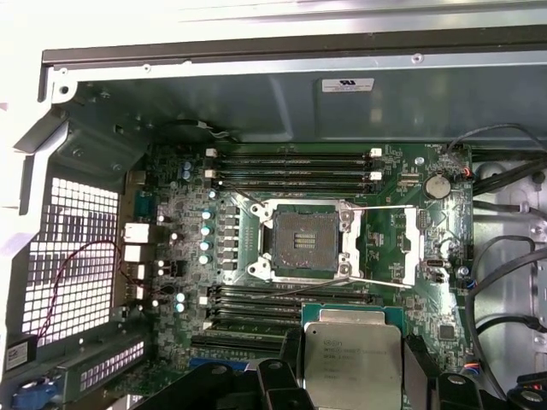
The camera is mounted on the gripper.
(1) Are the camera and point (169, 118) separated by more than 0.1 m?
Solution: yes
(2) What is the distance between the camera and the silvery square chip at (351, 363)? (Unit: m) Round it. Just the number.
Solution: 0.14
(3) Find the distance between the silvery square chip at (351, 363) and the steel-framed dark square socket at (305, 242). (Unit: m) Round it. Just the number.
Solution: 0.15
